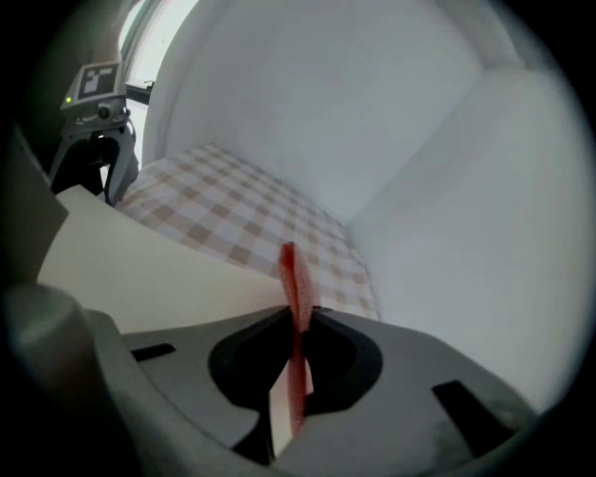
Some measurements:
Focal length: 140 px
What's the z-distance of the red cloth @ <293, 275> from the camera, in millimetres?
About 106 millimetres.
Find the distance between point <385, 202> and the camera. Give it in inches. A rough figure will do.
Looks like 19 inches.
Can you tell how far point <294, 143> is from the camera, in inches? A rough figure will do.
Estimated at 18 inches.
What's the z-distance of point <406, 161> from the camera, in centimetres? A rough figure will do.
44 centimetres from the camera.
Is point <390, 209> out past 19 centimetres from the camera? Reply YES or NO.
YES
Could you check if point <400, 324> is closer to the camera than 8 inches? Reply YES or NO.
NO
